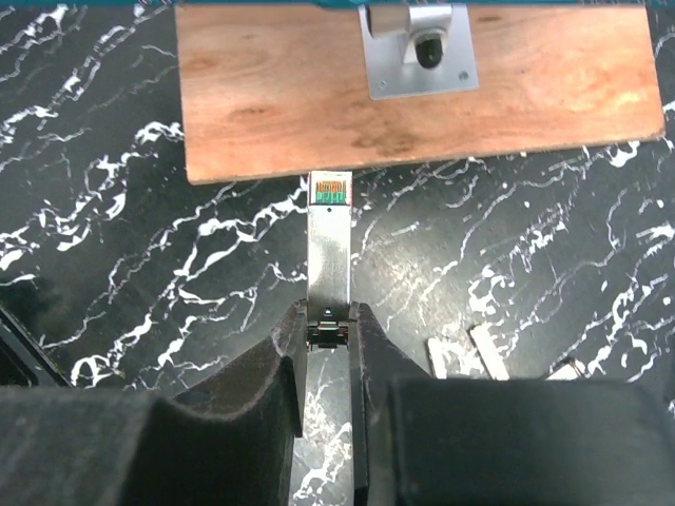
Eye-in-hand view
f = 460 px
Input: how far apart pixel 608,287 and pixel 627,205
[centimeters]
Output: Approximately 7.9 cm
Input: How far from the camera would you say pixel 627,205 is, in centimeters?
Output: Approximately 41.4 cm
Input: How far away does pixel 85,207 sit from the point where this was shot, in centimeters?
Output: Approximately 42.7 cm
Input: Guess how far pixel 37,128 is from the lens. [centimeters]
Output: Approximately 43.5 cm
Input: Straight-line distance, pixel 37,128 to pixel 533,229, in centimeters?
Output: Approximately 47.1 cm
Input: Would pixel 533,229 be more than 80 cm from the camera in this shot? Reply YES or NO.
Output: NO
